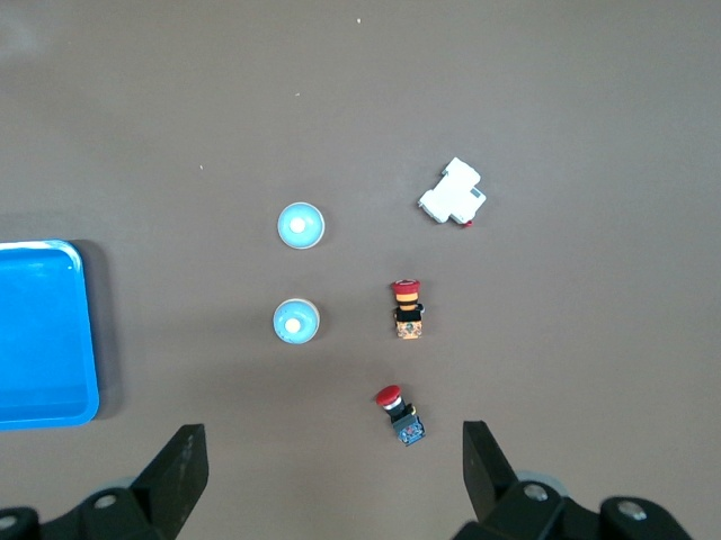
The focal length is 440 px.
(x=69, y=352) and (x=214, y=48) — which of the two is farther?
(x=69, y=352)

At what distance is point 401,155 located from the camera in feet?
1.959

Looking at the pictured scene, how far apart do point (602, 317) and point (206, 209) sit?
0.576 metres

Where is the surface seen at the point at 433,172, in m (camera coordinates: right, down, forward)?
(0.096, -0.136, 0.598)

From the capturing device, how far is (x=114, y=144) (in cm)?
60.7

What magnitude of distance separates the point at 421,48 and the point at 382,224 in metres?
0.242

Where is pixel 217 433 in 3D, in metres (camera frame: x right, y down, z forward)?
(-0.214, 0.239, 0.639)

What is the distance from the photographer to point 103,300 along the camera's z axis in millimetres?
627

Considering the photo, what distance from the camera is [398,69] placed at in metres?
0.587

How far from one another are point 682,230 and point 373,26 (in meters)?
0.506

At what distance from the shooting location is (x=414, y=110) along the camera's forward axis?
591mm

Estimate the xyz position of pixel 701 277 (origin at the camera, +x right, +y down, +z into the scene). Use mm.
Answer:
(470, 8, 599)

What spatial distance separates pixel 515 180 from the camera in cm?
59.5

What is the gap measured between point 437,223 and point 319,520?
47.2 centimetres

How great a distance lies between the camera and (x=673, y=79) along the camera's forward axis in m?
0.578

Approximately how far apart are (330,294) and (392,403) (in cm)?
17.3

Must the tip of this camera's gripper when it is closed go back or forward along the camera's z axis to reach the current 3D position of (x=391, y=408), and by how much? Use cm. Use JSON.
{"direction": "forward", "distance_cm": 43.6}

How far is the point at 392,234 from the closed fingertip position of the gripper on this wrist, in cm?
46.0

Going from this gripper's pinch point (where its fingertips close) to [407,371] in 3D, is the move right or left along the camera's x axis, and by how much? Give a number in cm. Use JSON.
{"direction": "right", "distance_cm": 7.4}

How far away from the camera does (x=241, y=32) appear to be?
58.9 centimetres

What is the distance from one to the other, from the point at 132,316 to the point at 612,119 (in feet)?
2.379

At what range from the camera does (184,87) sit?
0.597 meters

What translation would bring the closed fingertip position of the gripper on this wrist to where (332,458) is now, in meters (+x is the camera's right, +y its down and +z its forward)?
(-0.033, 0.215, 0.474)
